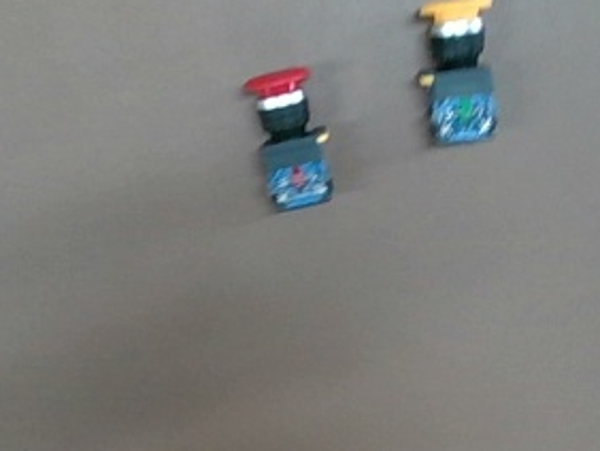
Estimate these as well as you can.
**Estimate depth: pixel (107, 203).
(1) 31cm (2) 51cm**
2

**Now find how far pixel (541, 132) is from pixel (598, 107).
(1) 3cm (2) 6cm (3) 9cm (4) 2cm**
1

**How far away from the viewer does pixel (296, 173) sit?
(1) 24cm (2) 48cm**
2

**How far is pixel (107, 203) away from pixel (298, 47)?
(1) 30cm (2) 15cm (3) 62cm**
2

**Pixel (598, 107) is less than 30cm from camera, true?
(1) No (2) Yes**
1

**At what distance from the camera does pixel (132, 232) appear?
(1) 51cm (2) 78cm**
1

